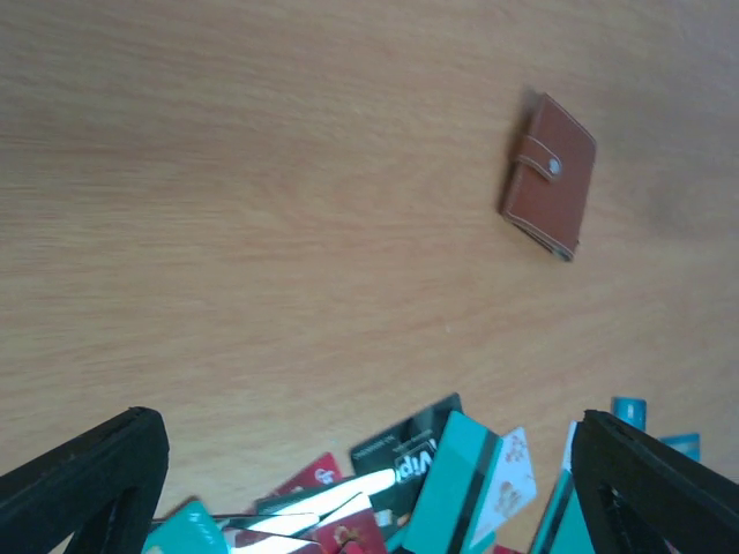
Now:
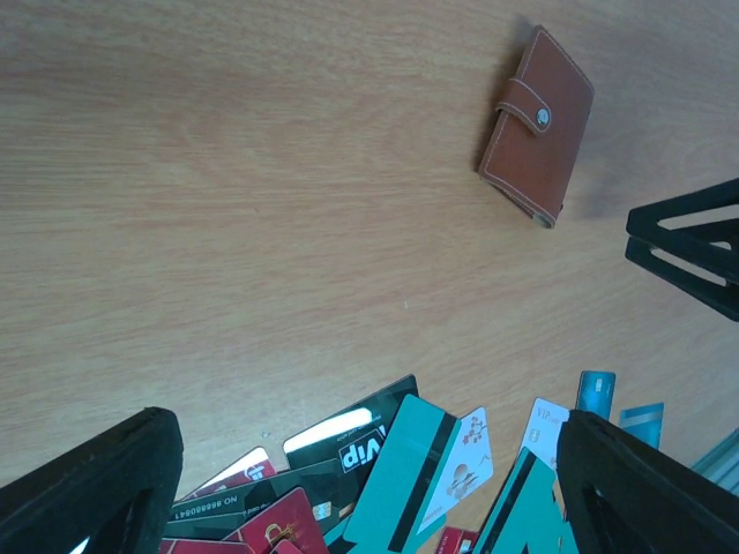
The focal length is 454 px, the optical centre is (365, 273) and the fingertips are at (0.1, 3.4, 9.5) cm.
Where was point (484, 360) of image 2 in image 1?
[520, 382]
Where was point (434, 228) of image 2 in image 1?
[468, 263]
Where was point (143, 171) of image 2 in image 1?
[240, 216]
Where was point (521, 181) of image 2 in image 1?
[540, 221]
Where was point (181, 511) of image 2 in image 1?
[264, 508]
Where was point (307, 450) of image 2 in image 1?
[368, 459]
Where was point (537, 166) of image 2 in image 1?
[553, 208]
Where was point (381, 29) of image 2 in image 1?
[416, 102]
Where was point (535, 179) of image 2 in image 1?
[552, 219]
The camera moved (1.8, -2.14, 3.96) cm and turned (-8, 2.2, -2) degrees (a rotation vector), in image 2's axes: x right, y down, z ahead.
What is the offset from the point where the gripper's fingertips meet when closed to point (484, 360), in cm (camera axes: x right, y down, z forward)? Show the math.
Match in image 1: (520, 382)
Lens distortion: small
Without the rotation = (520, 382) rotated by (8, -2.2, 2) degrees = (495, 321)
Disparity in y = 321 - 360 = -39 px
Pixels from centre = 321 - 273 = 48 px
Depth = (focal length · move down - pixels from centre · move ahead) / disparity = (454 · (-2.14) - 48 · 3.96) / (-39) = (-971.56 - 190.08) / (-39) = -1161.64 / (-39) = 29.8 cm
Right of the camera = (x - centre x) · depth / focal length = (484 - 365) · 29.8 / 454 = 7.8 cm
Down from the camera = (y - centre y) · depth / focal length = (360 - 273) · 29.8 / 454 = 5.7 cm
From the fingertips = (right, down, depth) - fingertips = (7.8, 5.7, 29.8) - (0.1, 3.4, 9.5) = (7.7, 2.3, 20.3) cm
Between the fingers? no
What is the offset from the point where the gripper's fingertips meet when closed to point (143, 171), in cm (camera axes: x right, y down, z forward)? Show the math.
Match in image 1: (240, 216)
Lens distortion: small
Without the rotation = (240, 216) rotated by (8, -2.2, 2) degrees = (220, 144)
Disparity in x = 220 - 143 = 77 px
Pixels from centre = 220 - 365 = -145 px
Depth = (focal length · move right - pixels from centre · move ahead) / disparity = (454 · 1.8 - (-145) · 3.96) / 77 = (817.2 - (-574.2)) / 77 = 1391.4 / 77 = 18.1 cm
Right of the camera = (x - centre x) · depth / focal length = (143 - 365) · 18.1 / 454 = -8.9 cm
Down from the camera = (y - centre y) · depth / focal length = (171 - 273) · 18.1 / 454 = -4.1 cm
From the fingertips = (right, down, depth) - fingertips = (-8.9, -4.1, 18.1) - (0.1, 3.4, 9.5) = (-9.0, -7.5, 8.6) cm
Between the fingers? no
